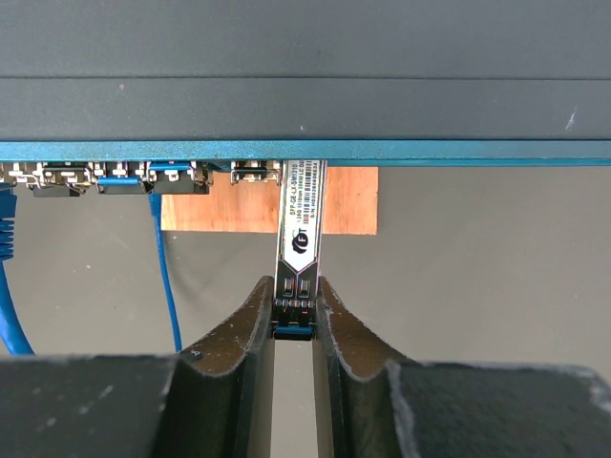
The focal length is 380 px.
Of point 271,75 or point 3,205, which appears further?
point 3,205

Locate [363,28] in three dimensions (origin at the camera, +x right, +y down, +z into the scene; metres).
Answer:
(0.015, -0.053, 0.096)

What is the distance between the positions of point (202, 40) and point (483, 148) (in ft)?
0.26

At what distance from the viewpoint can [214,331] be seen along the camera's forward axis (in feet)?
0.30

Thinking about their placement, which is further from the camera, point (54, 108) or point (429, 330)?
point (429, 330)

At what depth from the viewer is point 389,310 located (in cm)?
40.5

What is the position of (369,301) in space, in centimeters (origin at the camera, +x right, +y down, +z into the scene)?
(7.0, 7.5, 40.3)

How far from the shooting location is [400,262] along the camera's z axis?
40.5 cm

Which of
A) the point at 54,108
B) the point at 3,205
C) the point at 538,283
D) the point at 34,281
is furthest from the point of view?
the point at 538,283

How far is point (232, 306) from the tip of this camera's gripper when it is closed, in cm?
26.1

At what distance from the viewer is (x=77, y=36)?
9.4 cm

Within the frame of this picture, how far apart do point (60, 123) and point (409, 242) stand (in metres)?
0.36

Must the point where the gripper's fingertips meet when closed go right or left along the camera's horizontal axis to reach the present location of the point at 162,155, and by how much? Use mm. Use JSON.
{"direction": "left", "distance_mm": 34}

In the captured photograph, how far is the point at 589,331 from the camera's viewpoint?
423mm

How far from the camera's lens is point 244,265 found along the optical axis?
393 mm

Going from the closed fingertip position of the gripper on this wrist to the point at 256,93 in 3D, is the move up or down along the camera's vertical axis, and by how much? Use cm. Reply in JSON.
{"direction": "up", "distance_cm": 5.6}

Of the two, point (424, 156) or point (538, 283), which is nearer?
point (424, 156)

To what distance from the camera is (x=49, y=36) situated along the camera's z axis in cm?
9.3

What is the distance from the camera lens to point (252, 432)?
0.06 m

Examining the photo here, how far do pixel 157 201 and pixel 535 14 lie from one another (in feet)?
1.16

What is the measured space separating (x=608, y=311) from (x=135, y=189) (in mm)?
518

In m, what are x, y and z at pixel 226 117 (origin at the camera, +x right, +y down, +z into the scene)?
(-0.020, -0.030, 0.097)

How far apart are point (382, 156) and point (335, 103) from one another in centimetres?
1.9

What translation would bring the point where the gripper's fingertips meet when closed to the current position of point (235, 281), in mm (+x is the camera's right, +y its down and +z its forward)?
(-70, 31, 243)

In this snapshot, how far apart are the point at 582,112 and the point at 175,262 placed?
0.36 m

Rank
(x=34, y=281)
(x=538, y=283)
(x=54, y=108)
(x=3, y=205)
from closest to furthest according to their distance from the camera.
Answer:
(x=54, y=108) < (x=3, y=205) < (x=34, y=281) < (x=538, y=283)

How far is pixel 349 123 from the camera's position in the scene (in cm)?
9.8
